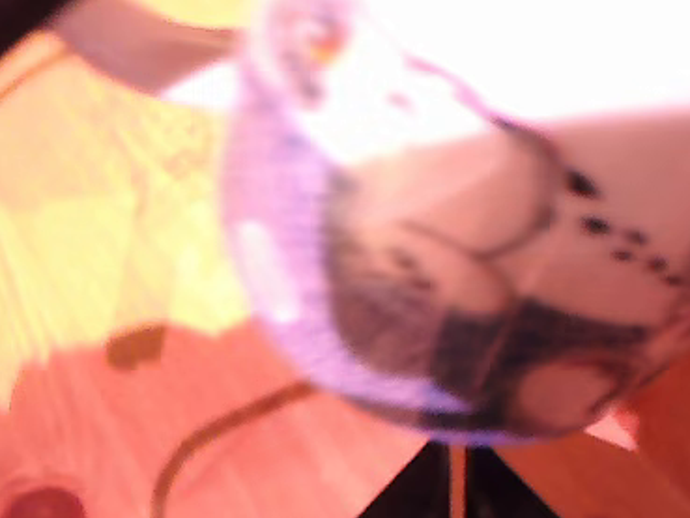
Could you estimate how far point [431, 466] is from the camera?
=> 11.5cm.
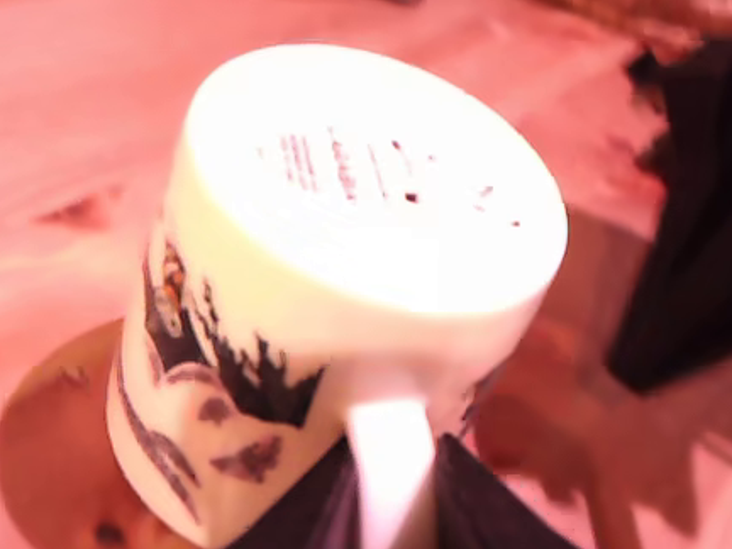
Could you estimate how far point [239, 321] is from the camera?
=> 11.7cm.
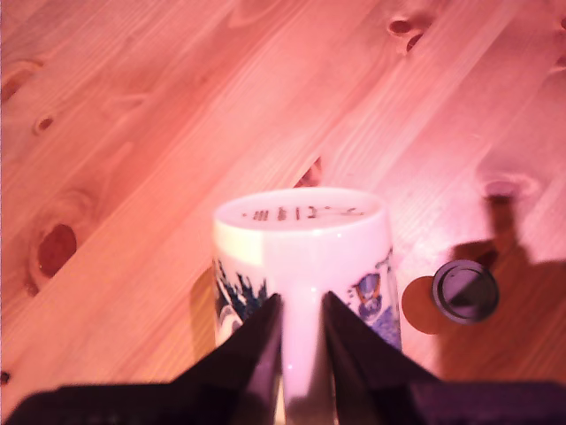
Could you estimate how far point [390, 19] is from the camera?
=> 31.9cm.
